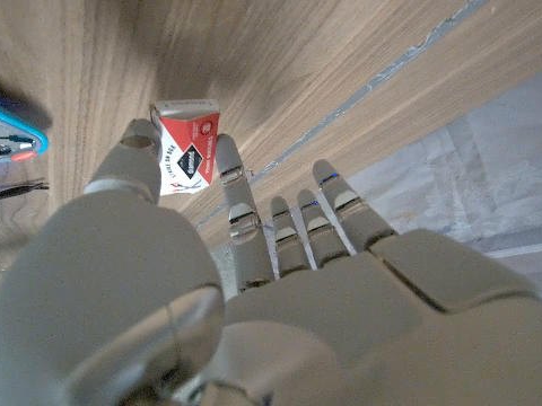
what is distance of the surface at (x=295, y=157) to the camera 374 mm
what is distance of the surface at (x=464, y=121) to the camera 425 mm
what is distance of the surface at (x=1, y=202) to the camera 239 mm
